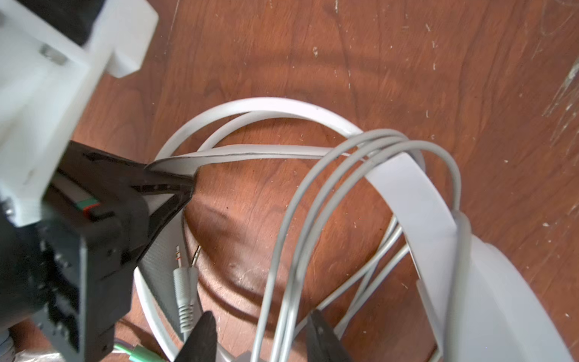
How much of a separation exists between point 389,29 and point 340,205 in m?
0.108

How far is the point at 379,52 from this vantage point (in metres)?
0.166

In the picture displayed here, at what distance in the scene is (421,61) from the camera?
165 mm

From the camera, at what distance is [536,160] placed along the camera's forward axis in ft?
0.550

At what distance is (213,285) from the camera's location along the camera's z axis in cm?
19.6

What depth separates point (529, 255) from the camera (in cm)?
17.5

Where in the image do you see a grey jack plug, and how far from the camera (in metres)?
[184, 285], 0.155 metres

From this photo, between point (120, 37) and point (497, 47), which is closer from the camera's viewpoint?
point (120, 37)

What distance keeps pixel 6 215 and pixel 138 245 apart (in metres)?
0.043

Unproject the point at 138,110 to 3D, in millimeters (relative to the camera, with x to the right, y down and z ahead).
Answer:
(-117, -51, 184)

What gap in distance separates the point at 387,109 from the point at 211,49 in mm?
124

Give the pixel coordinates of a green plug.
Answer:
(145, 358)

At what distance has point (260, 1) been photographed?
0.168 m

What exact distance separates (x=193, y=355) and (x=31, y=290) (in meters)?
0.071

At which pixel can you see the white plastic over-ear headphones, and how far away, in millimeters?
(419,201), 113 millimeters

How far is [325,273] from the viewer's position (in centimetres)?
18.7

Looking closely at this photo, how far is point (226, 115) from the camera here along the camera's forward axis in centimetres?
16.0

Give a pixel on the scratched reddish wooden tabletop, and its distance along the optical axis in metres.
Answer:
(423, 37), 0.164 metres

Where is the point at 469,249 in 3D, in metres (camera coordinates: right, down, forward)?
(0.066, 0.024, 0.103)

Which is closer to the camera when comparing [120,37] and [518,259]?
[120,37]

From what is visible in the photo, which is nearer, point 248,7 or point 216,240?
point 248,7
